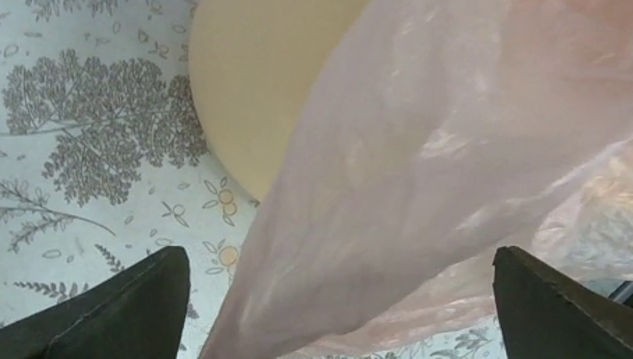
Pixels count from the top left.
Please tell me the depth of the spot at pixel <566, 23> as seen from the camera. A rough figure will do. Spell it out. one hundred sixty-two millimetres
Please tell me the depth of the spot at pixel <410, 323> as seen from the camera. A rough figure will do. Spell it out. one hundred fifty-nine millimetres
Please tell me the depth of the spot at pixel <301, 309> as seen from the camera. A rough figure will do. Spell it out. one hundred thirty-nine millimetres
Please tell me the depth of the spot at pixel <64, 351> as seen from the camera. A rough figure will do. Spell it out. eighty-seven millimetres
Please tell me the depth of the spot at pixel <262, 165> as seen from the camera. A rough figure will do. Spell it out. three hundred twenty-five millimetres
Please tell me the depth of the spot at pixel <128, 165> as seen from the camera. A rough figure will do. Spell it out. three hundred fifty-three millimetres
